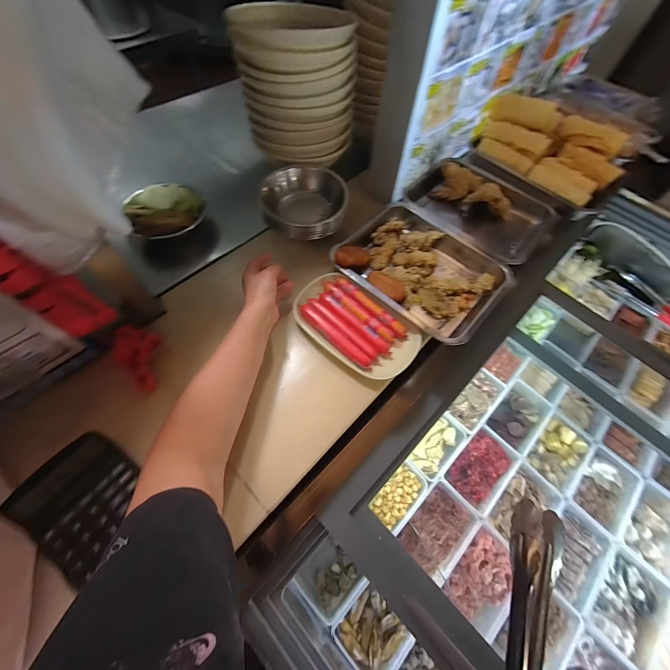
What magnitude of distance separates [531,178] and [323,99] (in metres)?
0.538

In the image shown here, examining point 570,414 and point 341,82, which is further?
point 570,414

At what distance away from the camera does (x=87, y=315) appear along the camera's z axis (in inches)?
16.15

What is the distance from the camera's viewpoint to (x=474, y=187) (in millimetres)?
709

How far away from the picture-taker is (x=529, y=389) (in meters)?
0.828

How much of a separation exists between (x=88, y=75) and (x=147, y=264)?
1.234ft

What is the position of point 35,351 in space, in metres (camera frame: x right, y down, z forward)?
(-0.399, 0.022, 0.390)

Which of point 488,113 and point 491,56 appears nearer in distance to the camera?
point 491,56

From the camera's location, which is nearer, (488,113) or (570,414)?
(488,113)

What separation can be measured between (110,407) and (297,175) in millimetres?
527

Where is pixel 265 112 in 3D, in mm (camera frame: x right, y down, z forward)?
(-140, -450, 591)

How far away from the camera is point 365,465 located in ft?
1.722

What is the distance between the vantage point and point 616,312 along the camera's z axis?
3.283 ft

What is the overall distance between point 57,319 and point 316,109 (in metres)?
0.585

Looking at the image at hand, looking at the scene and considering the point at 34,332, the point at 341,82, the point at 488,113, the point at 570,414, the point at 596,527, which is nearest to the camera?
the point at 34,332

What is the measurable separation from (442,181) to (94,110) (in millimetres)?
676

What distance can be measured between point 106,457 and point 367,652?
616 mm

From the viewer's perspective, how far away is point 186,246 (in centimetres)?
62.7

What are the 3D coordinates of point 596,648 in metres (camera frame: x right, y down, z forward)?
(0.533, 0.638, 0.595)

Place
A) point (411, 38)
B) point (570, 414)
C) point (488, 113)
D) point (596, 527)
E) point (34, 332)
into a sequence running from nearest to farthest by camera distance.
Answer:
1. point (34, 332)
2. point (411, 38)
3. point (596, 527)
4. point (488, 113)
5. point (570, 414)

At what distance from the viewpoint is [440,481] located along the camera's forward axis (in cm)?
69.9

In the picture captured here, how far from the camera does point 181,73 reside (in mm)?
1385

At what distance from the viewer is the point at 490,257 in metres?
0.589
